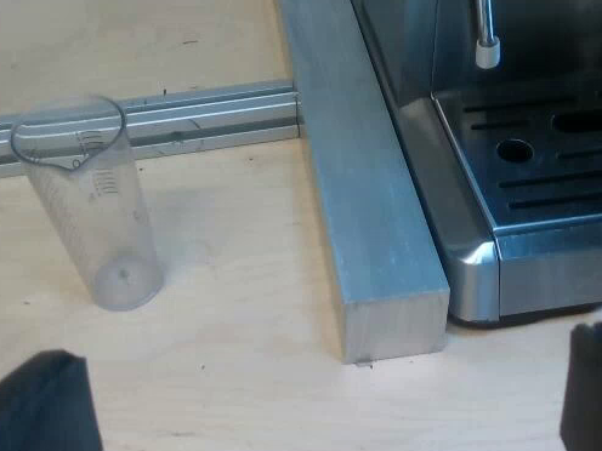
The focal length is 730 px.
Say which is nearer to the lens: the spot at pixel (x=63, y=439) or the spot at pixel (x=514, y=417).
The spot at pixel (x=63, y=439).
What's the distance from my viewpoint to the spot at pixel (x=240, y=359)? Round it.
About 38 centimeters.
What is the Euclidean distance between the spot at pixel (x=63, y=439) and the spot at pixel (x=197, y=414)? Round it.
About 26 centimeters.
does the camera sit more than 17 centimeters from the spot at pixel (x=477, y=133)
Yes.
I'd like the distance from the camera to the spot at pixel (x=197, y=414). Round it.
About 36 centimeters.
